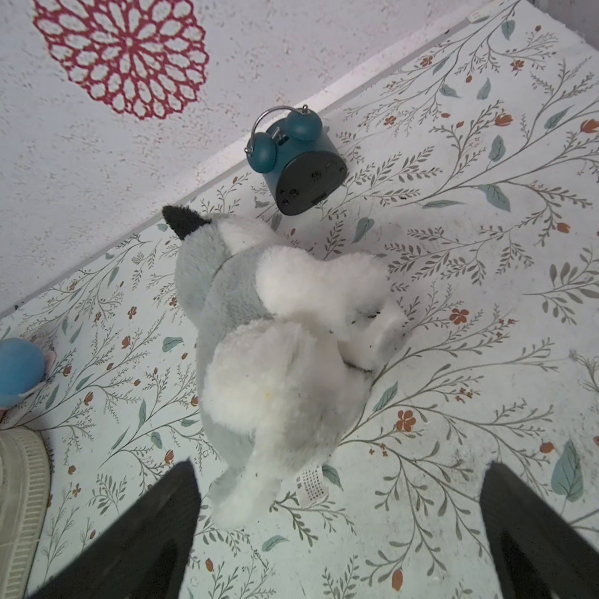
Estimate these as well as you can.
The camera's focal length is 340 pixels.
the plush dog at x=332, y=325 fingertip range ... 115 mm
the teal alarm clock offset from fingertips ... left 49 mm / up 55 mm / forward 286 mm
